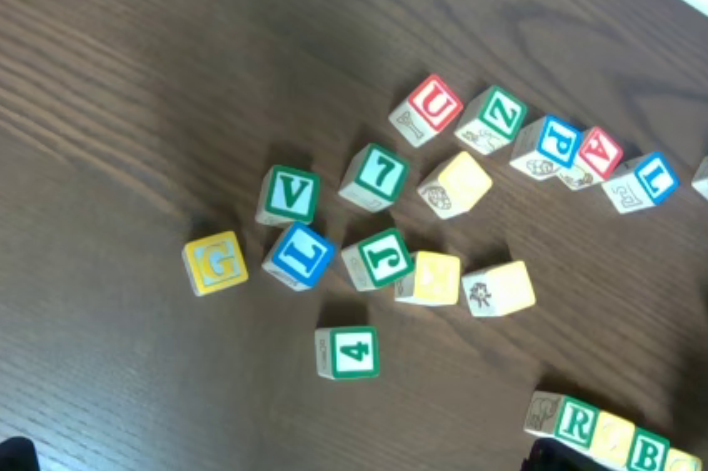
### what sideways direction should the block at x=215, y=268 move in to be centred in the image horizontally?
right

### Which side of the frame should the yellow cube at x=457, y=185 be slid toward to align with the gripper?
left

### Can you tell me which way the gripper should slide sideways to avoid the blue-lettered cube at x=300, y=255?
left

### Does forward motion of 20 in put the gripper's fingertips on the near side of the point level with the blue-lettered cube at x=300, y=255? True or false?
False

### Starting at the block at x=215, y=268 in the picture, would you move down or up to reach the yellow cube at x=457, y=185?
up

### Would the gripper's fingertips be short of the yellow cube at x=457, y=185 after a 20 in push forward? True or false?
False

